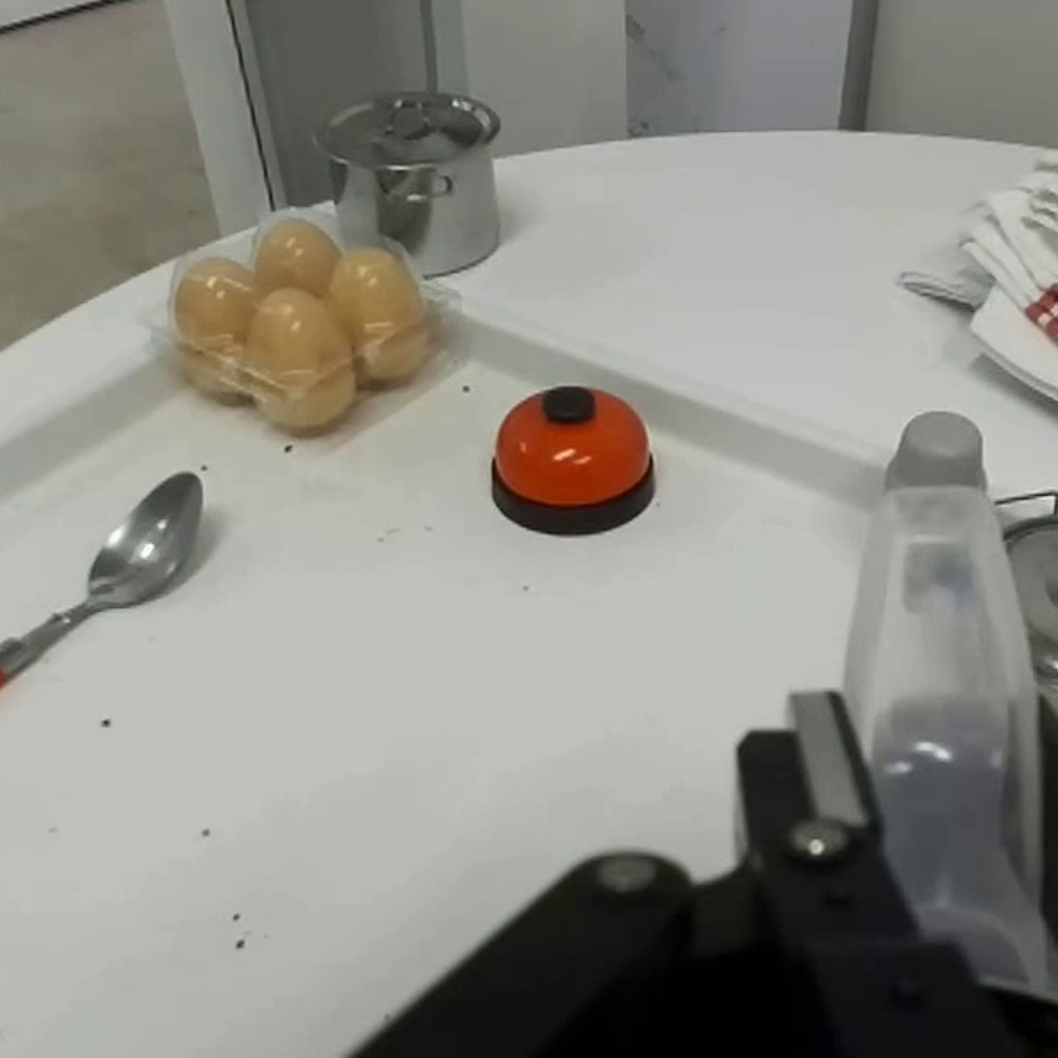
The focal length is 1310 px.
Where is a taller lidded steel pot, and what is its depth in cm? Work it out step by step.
Pixel: (434, 206)
Edge pixels: (338, 183), (495, 183)
Apparent size = 495 - 338 = 157 px
Physical size ≈ 8.2 cm
Distance from the camera = focal length × physical size / apparent size = 1310 × 8.2 / 157 = 68.4 cm
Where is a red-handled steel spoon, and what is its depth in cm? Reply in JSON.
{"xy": [15, 655], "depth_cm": 48.6}
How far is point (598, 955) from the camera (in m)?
0.11
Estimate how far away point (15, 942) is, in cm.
41.0
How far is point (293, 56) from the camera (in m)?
1.79
